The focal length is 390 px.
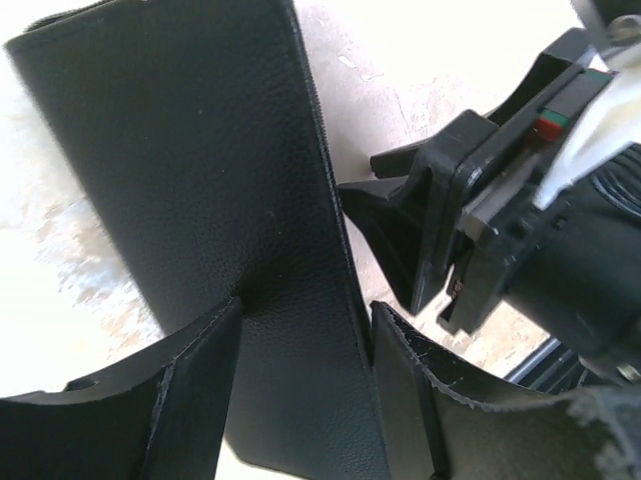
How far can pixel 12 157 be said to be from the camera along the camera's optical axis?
14.8cm

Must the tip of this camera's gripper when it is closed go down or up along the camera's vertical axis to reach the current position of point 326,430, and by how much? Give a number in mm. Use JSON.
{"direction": "down", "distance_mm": 60}

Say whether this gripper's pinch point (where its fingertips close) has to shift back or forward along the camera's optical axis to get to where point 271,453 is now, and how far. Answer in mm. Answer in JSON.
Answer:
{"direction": "forward", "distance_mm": 49}

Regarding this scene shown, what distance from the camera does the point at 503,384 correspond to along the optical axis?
74 mm

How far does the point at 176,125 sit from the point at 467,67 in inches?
7.69

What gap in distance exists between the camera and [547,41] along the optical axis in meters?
0.272

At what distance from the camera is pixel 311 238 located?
129 mm

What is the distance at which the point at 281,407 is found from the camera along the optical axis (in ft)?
0.579

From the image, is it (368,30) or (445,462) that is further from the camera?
(368,30)

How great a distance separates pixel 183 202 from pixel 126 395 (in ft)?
0.283

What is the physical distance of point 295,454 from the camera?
0.628ft

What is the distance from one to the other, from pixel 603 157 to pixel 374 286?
168mm

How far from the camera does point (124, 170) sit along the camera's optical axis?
5.46 inches

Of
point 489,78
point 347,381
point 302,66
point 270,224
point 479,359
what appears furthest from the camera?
point 479,359

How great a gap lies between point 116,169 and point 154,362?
3.32 inches

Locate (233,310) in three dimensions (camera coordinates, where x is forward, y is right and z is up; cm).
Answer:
(13.4, -3.2, -2.3)

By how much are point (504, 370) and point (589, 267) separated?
0.307 m

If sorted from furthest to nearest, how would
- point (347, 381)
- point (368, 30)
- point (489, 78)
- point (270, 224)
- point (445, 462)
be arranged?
point (489, 78), point (368, 30), point (347, 381), point (270, 224), point (445, 462)

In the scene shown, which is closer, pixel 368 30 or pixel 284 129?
pixel 284 129

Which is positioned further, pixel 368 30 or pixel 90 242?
pixel 368 30

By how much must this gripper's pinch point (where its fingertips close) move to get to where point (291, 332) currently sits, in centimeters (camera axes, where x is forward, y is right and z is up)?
(0.3, -0.5, -1.0)

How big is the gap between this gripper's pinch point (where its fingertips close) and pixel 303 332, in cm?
1.0

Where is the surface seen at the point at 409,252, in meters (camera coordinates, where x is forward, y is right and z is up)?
(0.175, 0.037, -0.004)

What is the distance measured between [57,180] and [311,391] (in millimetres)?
136

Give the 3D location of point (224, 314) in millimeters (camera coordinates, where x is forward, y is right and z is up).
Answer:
(124, -33, -23)

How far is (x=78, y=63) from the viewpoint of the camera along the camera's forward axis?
12.3 centimetres

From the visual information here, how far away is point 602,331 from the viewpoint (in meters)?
0.113
